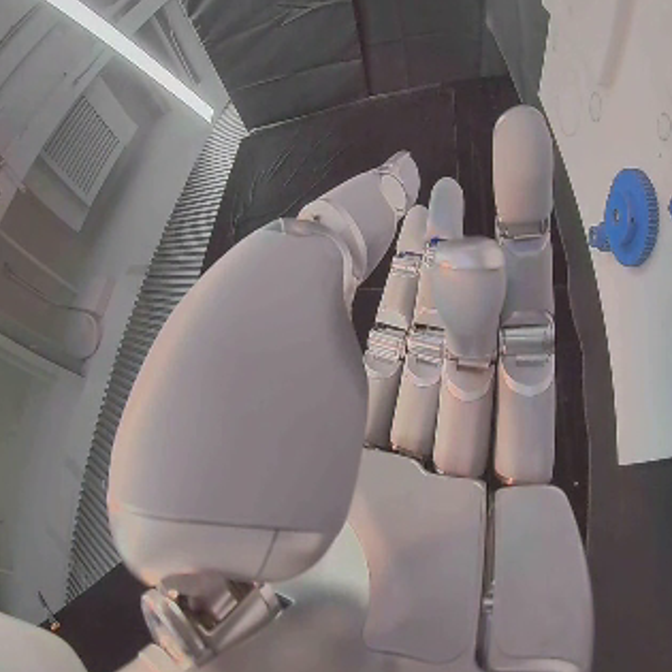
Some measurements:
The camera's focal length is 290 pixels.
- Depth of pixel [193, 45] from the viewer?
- 1.93 metres
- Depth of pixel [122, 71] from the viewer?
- 1.44 metres
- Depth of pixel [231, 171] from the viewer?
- 1.34 metres
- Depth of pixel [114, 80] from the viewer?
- 1.38 metres
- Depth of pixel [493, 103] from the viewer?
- 0.85 metres
